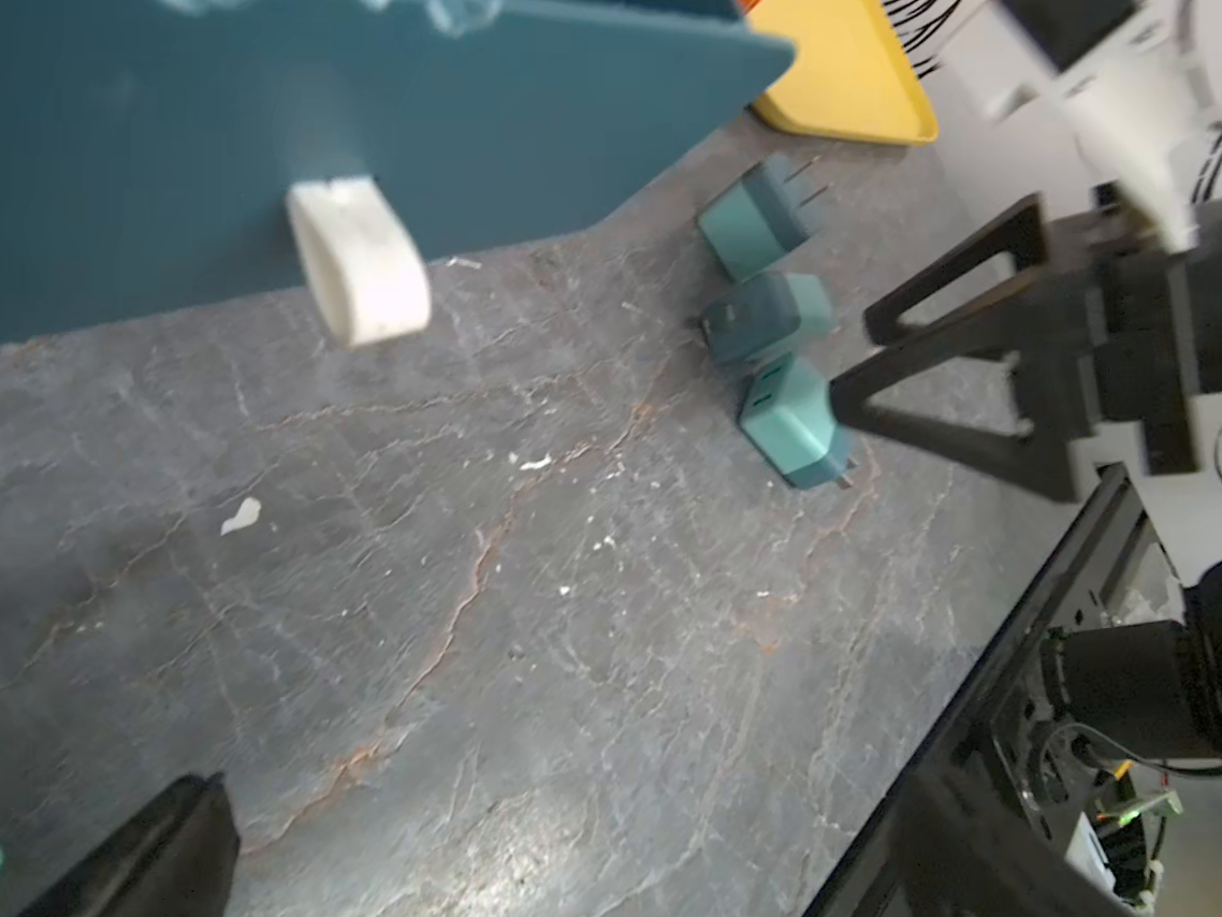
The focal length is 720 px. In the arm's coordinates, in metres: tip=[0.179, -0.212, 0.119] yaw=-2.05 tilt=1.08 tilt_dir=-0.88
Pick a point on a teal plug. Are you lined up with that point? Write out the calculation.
Teal plug: at (788, 421)
Where the gripper would land, going straight down: (291, 799)
Error right in the image ≈ 0.183 m
Error up in the image ≈ 0.137 m
Image right, in the arm's axes = (cos(yaw), sin(yaw)) = (cos(-2.05), sin(-2.05)) = (-0.461, -0.887)
Image up, in the arm's axes = (-sin(yaw), cos(yaw)) = (0.887, -0.461)
Move = error right * image right + error up * image up = 0.183 * (-0.461, -0.887) + 0.137 * (0.887, -0.461) = (0.037, -0.225) m
Goal = tip + move = (0.179, -0.212) + (0.037, -0.225) = (0.216, -0.437) m
Length of the move = sqrt(0.037^2 + (-0.225)^2) = 0.228 m
Lined up (within 0.02 m)? 0.228 >= 0.02, so no
